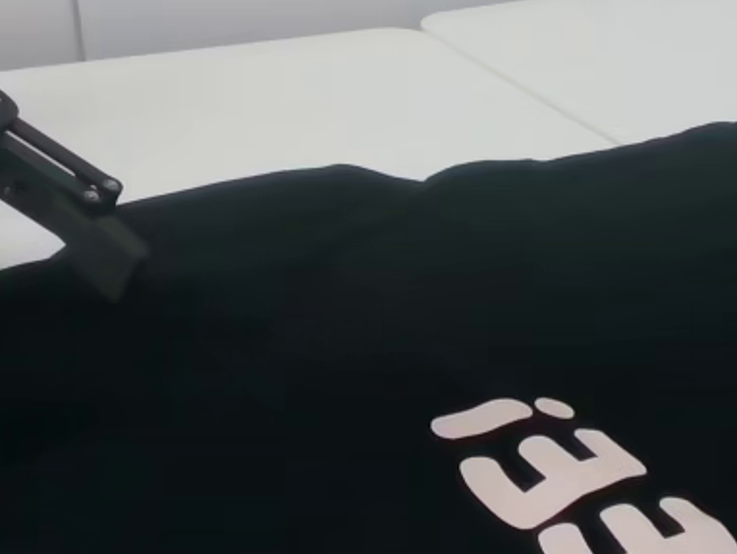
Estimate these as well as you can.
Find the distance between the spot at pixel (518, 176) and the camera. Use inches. About 21.6 in
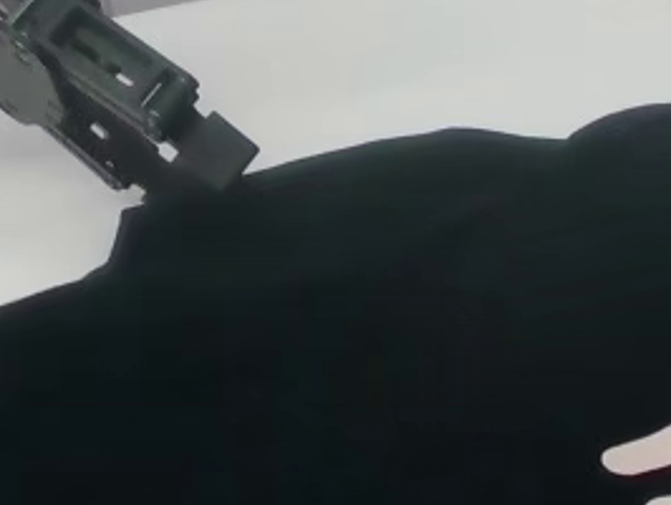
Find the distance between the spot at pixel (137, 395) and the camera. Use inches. About 16.6 in
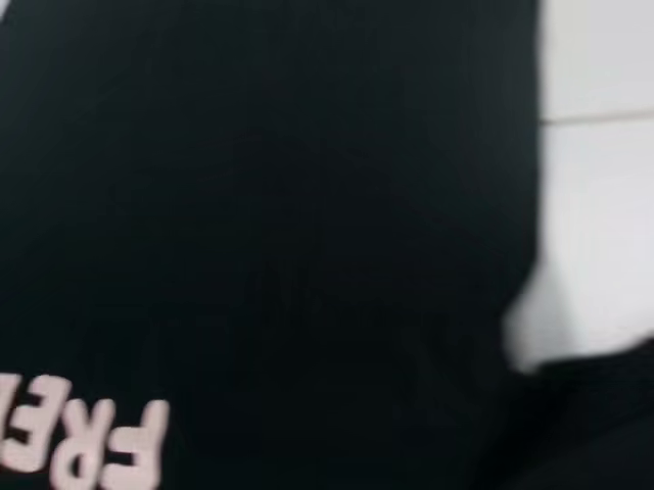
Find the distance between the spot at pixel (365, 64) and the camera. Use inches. About 15.5 in
